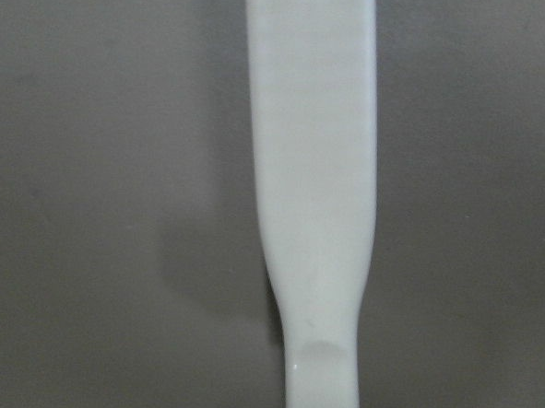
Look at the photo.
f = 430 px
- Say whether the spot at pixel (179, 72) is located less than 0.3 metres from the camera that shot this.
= Yes
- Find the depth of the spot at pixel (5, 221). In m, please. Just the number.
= 0.230
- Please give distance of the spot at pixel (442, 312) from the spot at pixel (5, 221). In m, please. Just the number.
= 0.231
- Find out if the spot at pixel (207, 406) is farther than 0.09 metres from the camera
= Yes
